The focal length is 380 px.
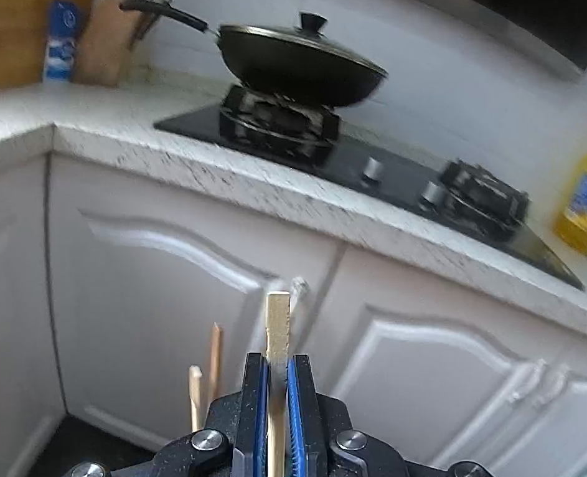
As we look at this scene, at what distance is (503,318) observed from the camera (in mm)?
505

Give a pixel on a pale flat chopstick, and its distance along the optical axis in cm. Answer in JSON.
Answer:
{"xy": [277, 367], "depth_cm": 11.6}

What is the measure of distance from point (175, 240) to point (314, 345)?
0.257 meters

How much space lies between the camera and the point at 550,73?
31.92 inches

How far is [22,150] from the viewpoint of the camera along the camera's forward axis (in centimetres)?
38.7

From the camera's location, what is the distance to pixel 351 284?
1.680 ft

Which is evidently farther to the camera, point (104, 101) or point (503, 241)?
point (104, 101)

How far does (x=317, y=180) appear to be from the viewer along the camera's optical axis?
50.4cm

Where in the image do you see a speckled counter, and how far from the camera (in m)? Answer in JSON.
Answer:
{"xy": [131, 143], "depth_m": 0.439}

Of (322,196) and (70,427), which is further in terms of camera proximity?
(70,427)

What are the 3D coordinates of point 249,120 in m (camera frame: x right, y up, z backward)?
(-0.081, 0.223, -0.696)

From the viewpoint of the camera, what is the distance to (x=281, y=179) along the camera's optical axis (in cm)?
46.5

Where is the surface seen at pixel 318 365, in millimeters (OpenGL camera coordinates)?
(40, -199, -579)

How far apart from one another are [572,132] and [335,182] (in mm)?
851

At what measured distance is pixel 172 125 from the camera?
20.43 inches

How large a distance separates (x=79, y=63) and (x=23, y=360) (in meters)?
0.643

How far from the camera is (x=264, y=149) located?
0.537 meters

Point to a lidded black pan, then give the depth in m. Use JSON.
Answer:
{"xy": [302, 62], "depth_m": 0.554}

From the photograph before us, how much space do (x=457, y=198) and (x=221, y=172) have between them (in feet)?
1.538

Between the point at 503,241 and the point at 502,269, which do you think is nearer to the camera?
the point at 502,269
